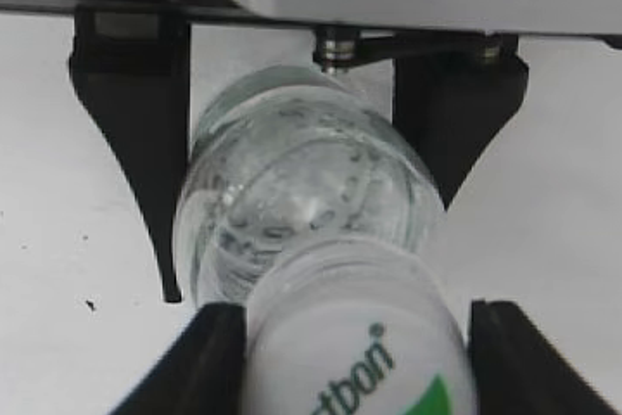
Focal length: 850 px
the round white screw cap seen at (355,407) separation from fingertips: 1.5 cm
